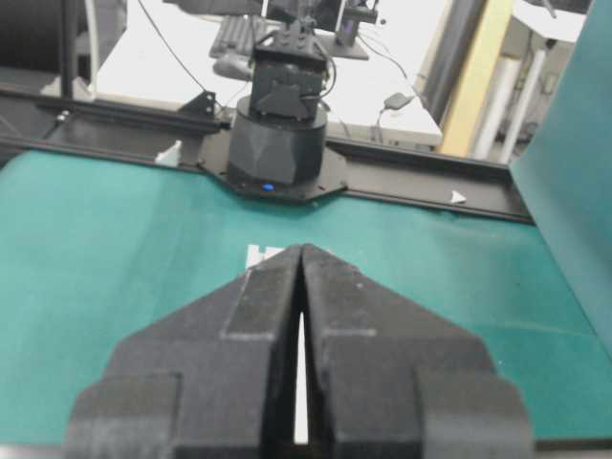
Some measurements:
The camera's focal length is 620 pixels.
closer to camera (pixel <190, 203> vs pixel <60, 367>):
Pixel <60, 367>
sensor-to-pixel <372, 266> distance:
70.7 centimeters
depth at pixel <454, 142>:
179.6 centimeters
distance from camera to pixel <341, 120>:
113.2 centimeters
estimated depth of pixel <147, 99>:
103.2 centimeters
